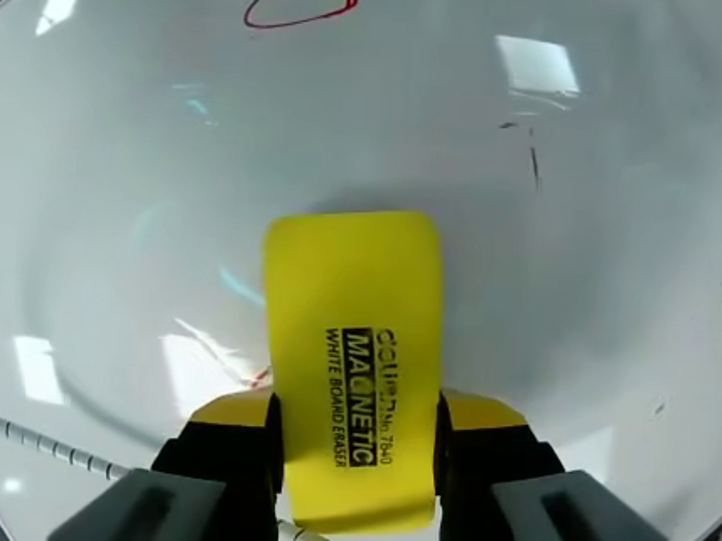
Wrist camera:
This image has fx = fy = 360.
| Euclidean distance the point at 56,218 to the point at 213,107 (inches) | 3.8 |
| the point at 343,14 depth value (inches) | 4.7 |
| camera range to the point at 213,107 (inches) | 4.8 |
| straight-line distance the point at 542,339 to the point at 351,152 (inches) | 4.0 |
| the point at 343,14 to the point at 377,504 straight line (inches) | 7.1 |
